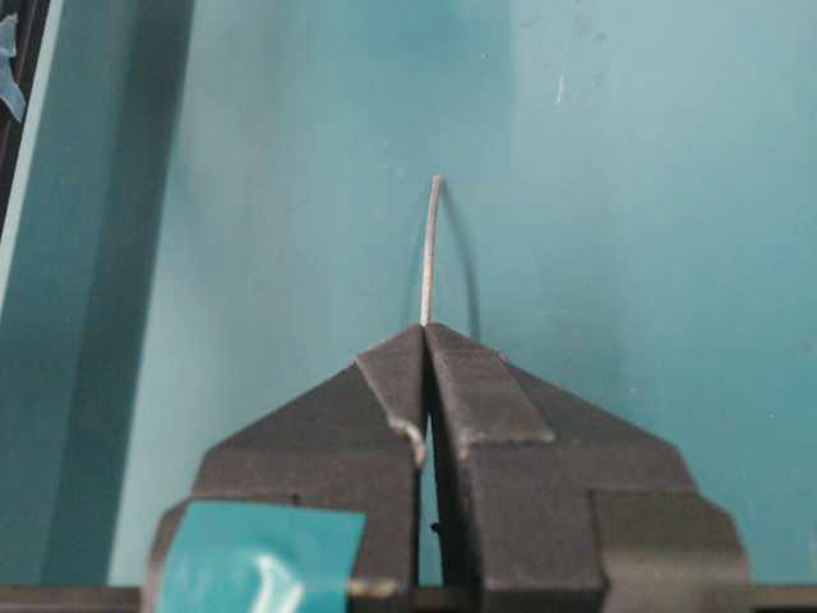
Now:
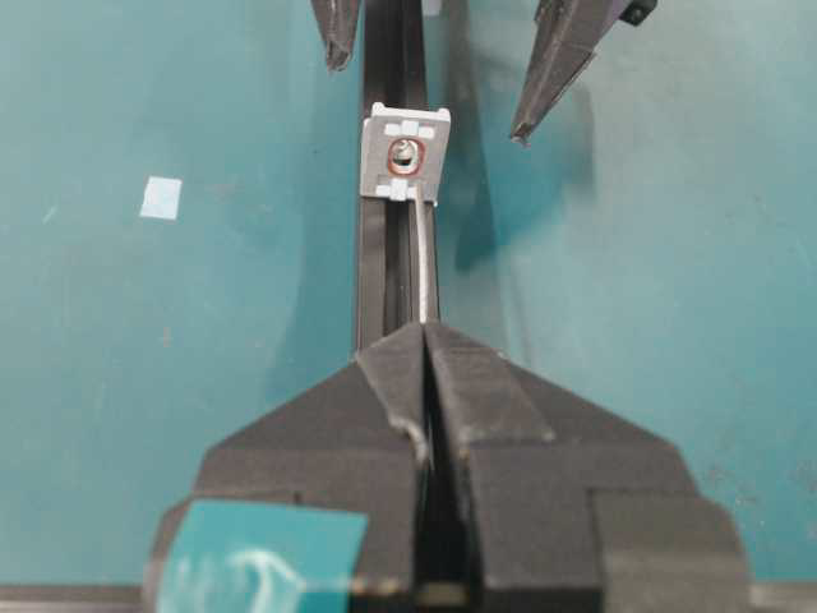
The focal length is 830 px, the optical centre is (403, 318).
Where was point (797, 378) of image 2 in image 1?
[531, 278]
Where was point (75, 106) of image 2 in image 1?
out of view
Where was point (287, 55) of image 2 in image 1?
out of view
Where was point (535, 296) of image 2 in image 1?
[213, 168]
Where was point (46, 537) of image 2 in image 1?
out of view
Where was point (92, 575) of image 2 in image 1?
out of view
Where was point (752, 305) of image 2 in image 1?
[507, 170]
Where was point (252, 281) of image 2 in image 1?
out of view
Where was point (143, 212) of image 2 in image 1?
out of view
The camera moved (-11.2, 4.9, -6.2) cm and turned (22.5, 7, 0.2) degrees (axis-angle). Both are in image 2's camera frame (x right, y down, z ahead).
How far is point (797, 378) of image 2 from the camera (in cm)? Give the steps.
Match in image 1: (531, 278)
Lens distortion: small
Without the rotation = (531, 278) rotated by (-22.5, -7, -0.2) degrees = (432, 614)
Shift in x = 432 − 797 = -365 px
Pixels from centre = 432 − 403 = 29 px
Depth = (focal length × move right − pixels from centre × move ahead) / shift = (830 × (-11.2) − 29 × (-6.2)) / (-365) = (-9296 − (-179.8)) / (-365) = -9116.2 / (-365) = 25.0 cm
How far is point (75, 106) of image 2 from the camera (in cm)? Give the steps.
Match in image 1: out of view, so can't triangulate
Depth by eye ≈ 28.3 cm
